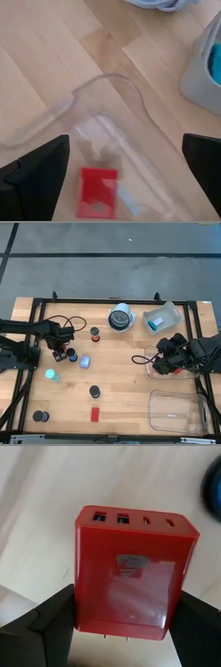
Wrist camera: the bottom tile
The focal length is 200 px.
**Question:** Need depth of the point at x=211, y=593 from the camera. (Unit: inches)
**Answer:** 5.9 in

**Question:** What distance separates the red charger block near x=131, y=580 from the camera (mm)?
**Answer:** 79 mm

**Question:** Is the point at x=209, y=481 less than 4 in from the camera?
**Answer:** nope

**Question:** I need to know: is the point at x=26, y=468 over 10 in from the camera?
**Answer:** nope

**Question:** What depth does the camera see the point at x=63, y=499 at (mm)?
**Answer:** 127 mm

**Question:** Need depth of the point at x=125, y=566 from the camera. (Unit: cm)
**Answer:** 7.6 cm

